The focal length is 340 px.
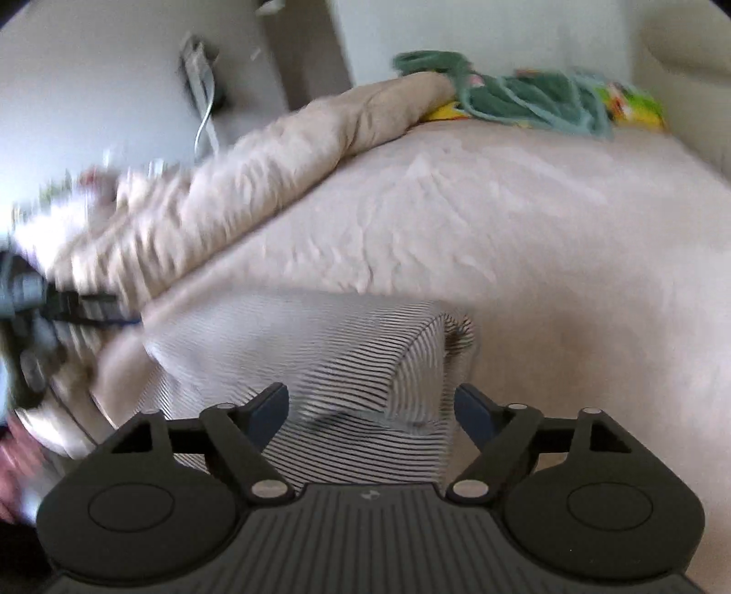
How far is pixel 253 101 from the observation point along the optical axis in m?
2.541

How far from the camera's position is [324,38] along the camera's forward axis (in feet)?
9.290

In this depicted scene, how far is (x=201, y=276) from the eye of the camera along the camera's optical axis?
0.525m

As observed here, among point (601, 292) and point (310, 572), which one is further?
point (601, 292)

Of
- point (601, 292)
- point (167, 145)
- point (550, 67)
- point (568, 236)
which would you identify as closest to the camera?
point (601, 292)

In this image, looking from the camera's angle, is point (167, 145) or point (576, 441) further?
point (167, 145)

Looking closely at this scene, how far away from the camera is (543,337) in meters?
0.288

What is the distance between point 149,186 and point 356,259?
57.8 cm

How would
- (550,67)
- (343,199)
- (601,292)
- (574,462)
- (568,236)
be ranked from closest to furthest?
1. (574,462)
2. (601,292)
3. (568,236)
4. (343,199)
5. (550,67)

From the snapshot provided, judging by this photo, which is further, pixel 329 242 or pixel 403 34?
pixel 403 34

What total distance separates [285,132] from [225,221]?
39.7cm

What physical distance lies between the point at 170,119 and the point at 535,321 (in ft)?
8.863

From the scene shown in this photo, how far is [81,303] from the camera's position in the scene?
0.398 metres

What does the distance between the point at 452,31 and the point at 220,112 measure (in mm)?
1840

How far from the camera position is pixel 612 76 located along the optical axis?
1.410 metres

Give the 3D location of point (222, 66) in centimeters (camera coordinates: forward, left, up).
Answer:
(214.9, 127.8, 211.0)

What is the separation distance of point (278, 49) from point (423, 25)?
1.909m

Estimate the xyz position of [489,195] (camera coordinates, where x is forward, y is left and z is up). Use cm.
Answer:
(53.4, -20.1, 20.0)

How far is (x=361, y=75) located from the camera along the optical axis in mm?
2201

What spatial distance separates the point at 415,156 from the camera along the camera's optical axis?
2.577 feet

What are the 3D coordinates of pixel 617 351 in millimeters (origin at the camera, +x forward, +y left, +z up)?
(250, -223, -35)

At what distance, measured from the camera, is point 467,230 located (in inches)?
18.20

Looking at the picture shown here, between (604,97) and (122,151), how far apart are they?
2.693 metres
